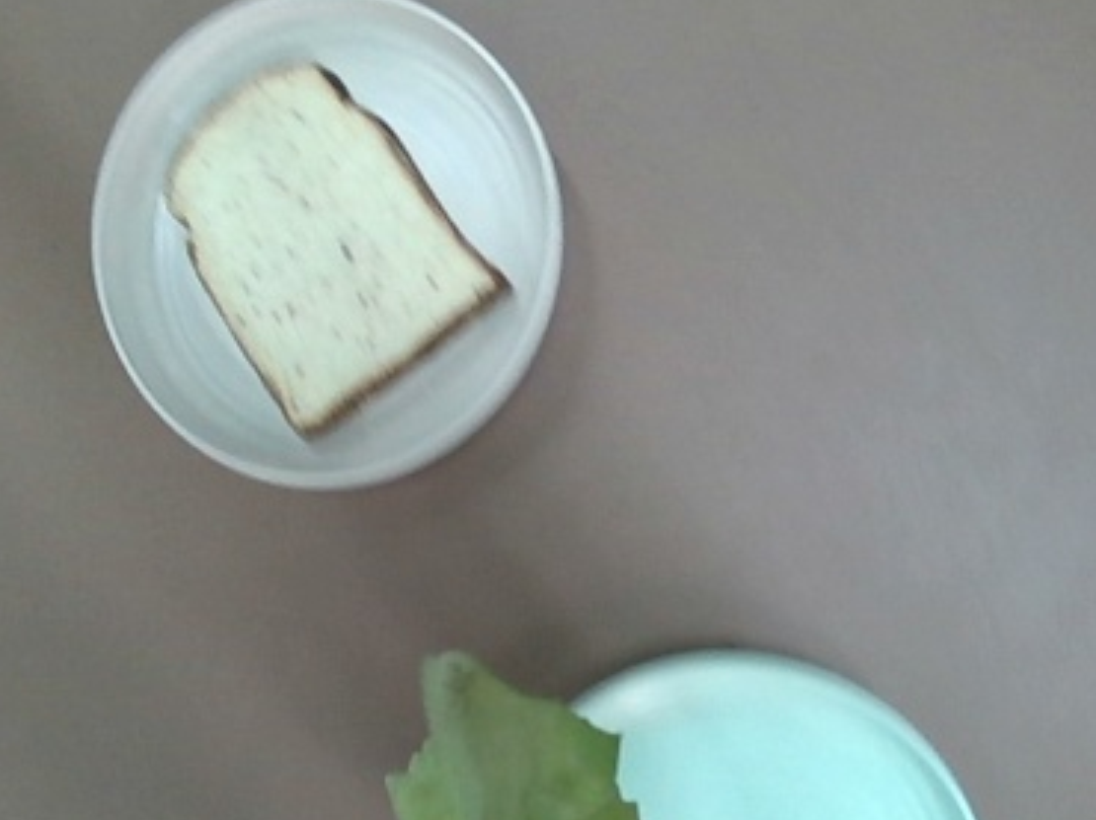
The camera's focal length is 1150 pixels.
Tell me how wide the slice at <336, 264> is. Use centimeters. 13.7 cm.
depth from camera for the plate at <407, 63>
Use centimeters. 46.0 cm.
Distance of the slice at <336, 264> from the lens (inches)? 18.4 in.
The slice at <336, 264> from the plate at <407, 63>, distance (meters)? 0.085 m.
